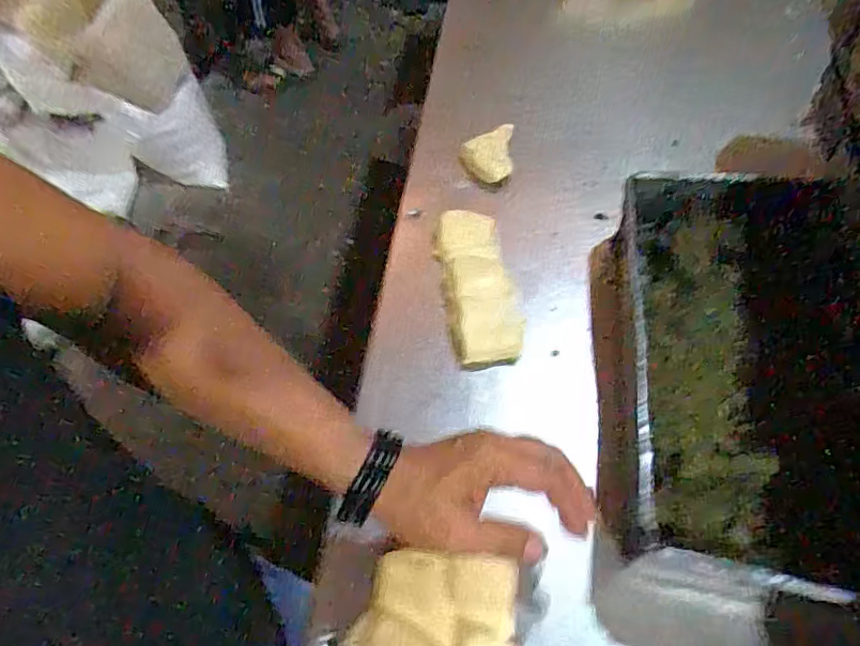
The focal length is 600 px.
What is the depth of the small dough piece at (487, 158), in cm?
65.7
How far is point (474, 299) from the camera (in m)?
0.546
